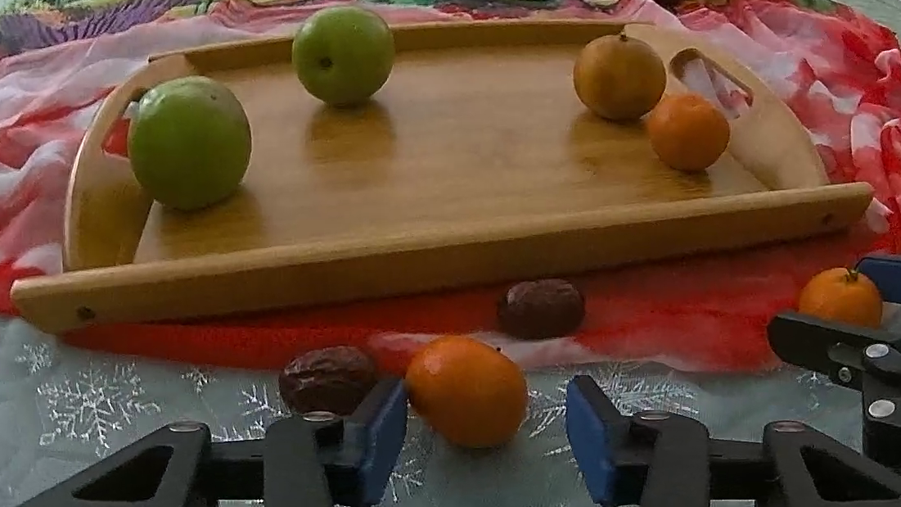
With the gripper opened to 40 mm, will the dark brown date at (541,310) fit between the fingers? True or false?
True

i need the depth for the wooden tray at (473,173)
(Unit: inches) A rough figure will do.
11 in

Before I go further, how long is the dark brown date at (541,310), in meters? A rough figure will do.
0.03 m

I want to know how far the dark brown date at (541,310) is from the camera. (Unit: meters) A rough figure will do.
0.21 m

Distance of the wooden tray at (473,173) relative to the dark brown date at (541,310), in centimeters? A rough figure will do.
10 cm

